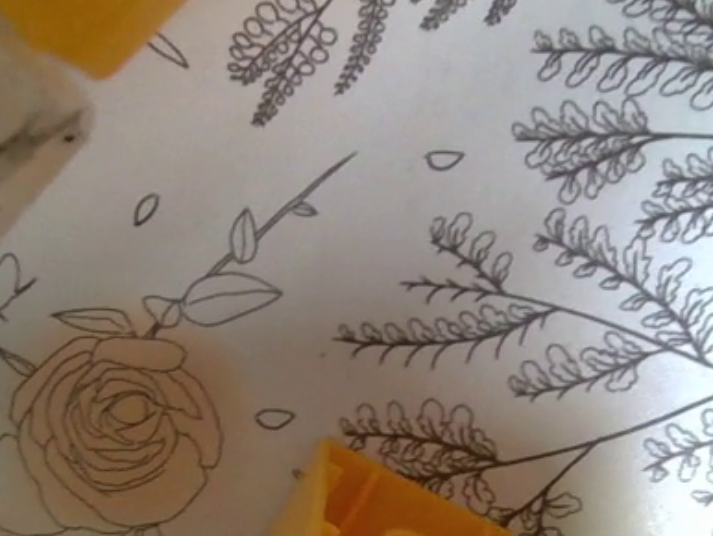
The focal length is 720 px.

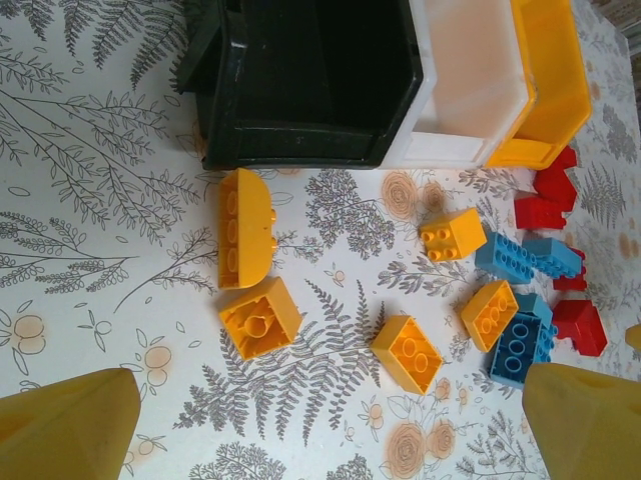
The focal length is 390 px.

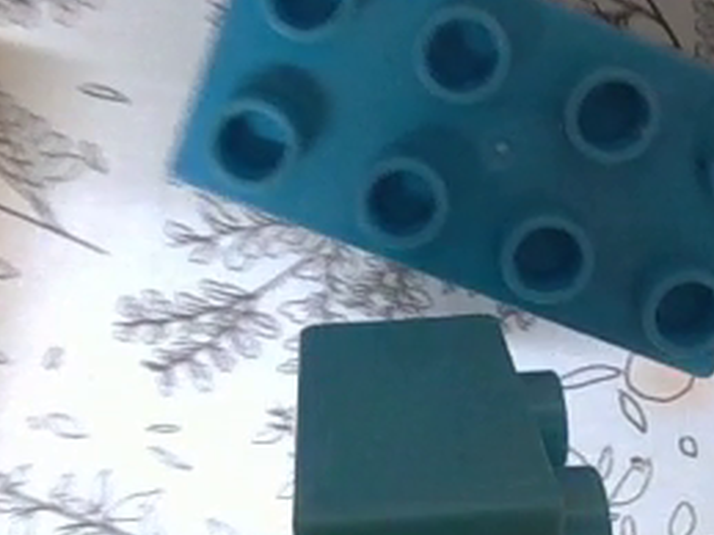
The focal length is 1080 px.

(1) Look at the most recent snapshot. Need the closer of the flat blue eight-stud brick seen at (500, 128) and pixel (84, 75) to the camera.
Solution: The flat blue eight-stud brick seen at (500, 128).
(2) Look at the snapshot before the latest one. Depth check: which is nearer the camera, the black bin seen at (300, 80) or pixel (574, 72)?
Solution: The black bin seen at (300, 80).
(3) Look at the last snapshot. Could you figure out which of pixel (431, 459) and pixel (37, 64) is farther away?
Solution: Pixel (37, 64).
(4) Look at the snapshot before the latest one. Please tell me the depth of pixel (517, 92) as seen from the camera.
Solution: About 29.5 cm.
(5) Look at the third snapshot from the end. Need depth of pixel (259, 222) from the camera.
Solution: About 8.7 cm.
